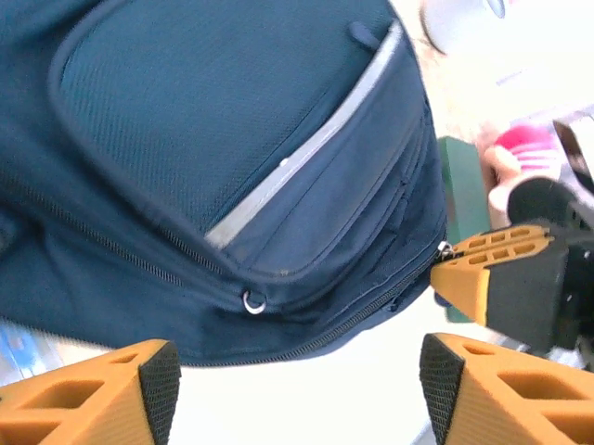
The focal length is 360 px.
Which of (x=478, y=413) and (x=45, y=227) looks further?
(x=45, y=227)

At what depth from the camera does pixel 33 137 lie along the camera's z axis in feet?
0.45

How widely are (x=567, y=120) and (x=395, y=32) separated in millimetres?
131

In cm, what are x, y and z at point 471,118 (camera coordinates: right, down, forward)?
(24.1, -13.7, 48.4)

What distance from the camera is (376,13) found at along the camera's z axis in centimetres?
25.8

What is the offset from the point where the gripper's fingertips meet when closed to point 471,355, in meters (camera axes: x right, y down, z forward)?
(0.037, -0.005, -0.017)

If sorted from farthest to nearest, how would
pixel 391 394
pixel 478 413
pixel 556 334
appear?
pixel 391 394 > pixel 556 334 > pixel 478 413

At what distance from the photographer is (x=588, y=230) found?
7.87 inches

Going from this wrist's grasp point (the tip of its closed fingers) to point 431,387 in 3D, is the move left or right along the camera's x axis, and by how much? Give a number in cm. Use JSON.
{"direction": "right", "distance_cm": 3.3}

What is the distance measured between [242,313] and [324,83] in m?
0.14

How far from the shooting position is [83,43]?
143mm

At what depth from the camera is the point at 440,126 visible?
1.410ft

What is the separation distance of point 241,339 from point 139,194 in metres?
0.09

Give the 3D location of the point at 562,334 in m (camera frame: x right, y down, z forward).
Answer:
(0.142, 0.060, 0.189)

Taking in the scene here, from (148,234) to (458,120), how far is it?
0.43m

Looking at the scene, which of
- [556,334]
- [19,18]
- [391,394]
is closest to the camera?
[19,18]

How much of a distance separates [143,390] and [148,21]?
15.5cm

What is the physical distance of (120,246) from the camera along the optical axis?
15.3cm

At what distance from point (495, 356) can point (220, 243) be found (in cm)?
11.7

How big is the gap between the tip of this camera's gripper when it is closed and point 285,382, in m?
0.17

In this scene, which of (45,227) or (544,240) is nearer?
(45,227)

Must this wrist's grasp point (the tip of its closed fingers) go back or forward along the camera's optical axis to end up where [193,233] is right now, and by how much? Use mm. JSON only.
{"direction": "forward", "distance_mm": 61}

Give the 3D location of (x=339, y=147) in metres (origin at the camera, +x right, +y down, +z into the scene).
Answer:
(0.027, -0.043, 0.215)

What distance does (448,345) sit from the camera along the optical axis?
0.08 m

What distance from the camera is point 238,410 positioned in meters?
0.22

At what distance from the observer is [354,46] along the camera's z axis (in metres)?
0.24

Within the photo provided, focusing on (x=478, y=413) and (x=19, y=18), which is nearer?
(x=478, y=413)
